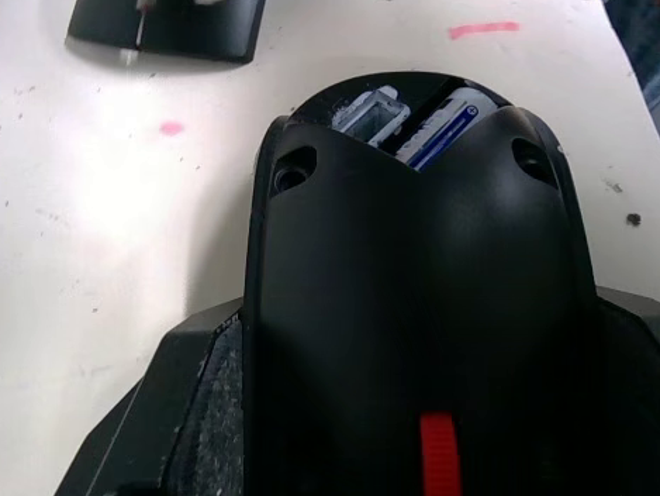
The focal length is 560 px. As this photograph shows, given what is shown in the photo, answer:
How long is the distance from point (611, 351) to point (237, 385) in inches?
2.12

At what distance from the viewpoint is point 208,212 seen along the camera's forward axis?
0.400 feet

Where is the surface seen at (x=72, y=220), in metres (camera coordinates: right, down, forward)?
(-0.055, -0.006, 0.122)

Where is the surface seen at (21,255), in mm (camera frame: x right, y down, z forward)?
(-64, 2, 118)

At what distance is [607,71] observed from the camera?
14.3cm

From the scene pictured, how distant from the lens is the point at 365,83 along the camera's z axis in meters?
0.11

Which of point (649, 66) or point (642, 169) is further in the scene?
point (649, 66)

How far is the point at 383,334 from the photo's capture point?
0.08m

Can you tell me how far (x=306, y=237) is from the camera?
8.7 cm

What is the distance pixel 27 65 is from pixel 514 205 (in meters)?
0.13

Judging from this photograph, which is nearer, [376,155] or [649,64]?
[376,155]

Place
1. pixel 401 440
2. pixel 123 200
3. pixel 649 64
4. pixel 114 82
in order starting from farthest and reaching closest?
pixel 649 64, pixel 114 82, pixel 123 200, pixel 401 440

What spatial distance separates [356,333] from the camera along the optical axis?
7.9 cm

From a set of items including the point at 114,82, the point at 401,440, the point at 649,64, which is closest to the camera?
the point at 401,440

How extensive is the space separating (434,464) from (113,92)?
0.396 feet

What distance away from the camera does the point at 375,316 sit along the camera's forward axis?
0.08 metres

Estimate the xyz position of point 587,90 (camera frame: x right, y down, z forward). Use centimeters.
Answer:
(6.6, -4.0, 13.9)

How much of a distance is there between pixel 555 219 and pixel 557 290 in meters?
0.01

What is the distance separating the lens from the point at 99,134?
5.33 inches

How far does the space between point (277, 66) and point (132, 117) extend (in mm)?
39

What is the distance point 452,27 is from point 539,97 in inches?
1.34

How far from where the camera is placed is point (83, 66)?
14.9 centimetres

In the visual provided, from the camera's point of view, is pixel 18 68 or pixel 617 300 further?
pixel 18 68
